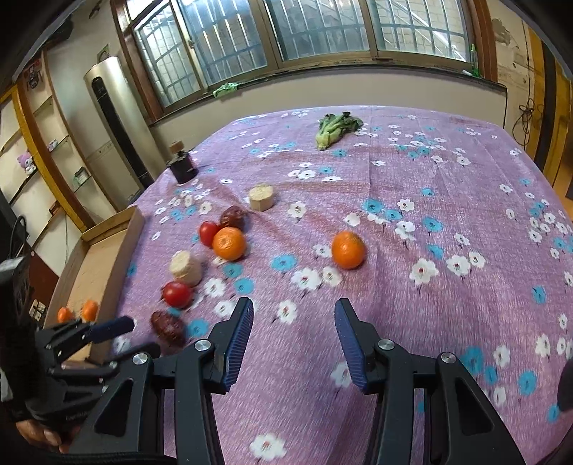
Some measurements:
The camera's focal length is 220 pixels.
Q: Looking at this photo, is the lone mandarin seen at (348,249) farther from the camera than point (254,99)?
A: no
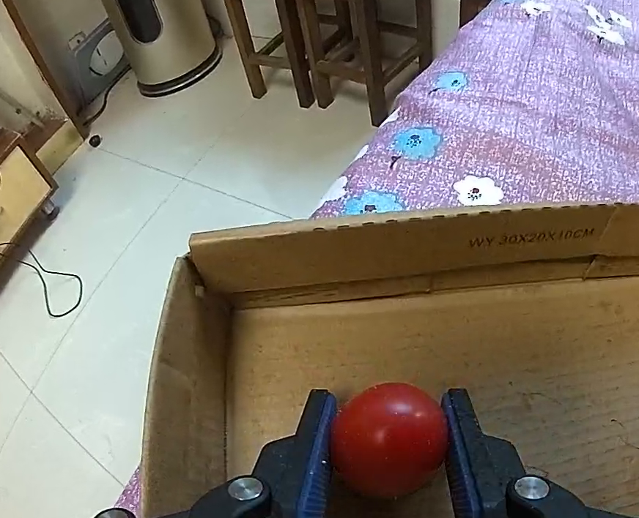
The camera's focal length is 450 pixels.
Q: Looking at this photo, is the cardboard box seen at (467,249) farther from the camera than point (316,478)?
A: yes
